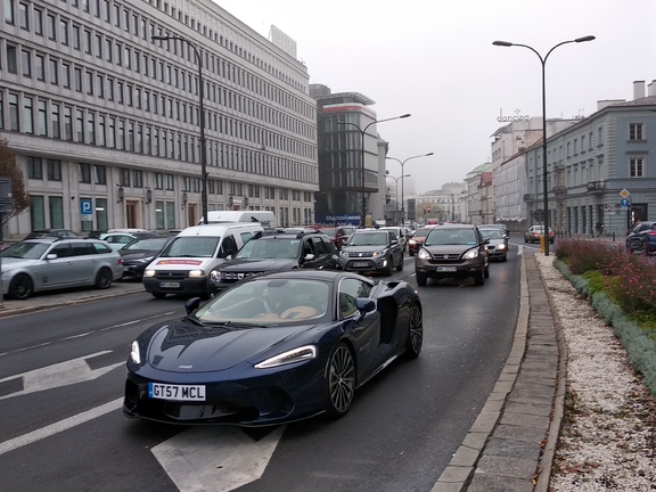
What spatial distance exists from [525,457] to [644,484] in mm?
785

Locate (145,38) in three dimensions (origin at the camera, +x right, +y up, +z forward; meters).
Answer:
(-16.69, 18.99, 60.33)

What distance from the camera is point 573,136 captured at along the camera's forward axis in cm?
7179

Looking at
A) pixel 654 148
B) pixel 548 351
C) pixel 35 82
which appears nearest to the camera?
pixel 548 351

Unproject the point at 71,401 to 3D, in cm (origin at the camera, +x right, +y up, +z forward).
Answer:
(-259, -157, 668)

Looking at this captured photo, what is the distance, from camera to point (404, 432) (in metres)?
5.53

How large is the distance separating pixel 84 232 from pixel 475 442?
51.0 metres

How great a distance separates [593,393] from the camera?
625 cm

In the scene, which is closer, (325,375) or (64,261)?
(325,375)

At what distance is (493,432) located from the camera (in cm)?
524

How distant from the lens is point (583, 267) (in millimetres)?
15514

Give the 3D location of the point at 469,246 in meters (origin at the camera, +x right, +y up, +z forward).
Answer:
(3.96, -0.02, 18.29)

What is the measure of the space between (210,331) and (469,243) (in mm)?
13722

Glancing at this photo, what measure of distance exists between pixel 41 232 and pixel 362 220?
89.3ft

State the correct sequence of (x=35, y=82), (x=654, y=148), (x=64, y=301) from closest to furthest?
(x=64, y=301) < (x=35, y=82) < (x=654, y=148)

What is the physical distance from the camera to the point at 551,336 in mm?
9329

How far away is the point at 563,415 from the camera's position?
5.56m

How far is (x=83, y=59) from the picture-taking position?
171 ft

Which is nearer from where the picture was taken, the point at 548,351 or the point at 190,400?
the point at 190,400

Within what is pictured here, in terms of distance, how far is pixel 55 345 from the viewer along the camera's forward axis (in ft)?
33.5

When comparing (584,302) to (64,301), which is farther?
(64,301)

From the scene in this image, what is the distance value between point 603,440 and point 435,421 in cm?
142

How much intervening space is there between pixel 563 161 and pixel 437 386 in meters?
74.9
